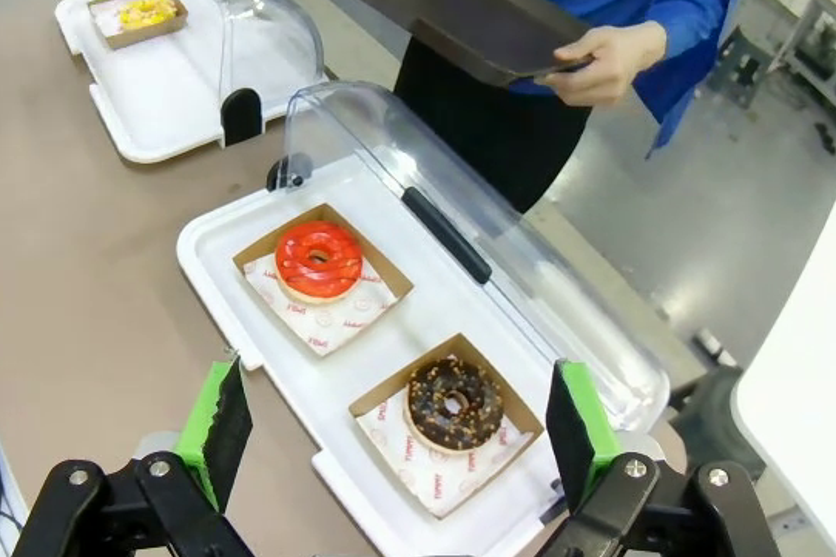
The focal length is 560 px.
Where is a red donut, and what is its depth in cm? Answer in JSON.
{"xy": [318, 255], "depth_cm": 57.0}
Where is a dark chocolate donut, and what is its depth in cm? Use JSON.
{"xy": [449, 381], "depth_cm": 50.8}
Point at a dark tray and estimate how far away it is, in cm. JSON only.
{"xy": [494, 27], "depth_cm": 63.3}
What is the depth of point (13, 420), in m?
0.424
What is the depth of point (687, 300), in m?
1.915
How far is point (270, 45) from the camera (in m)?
0.656
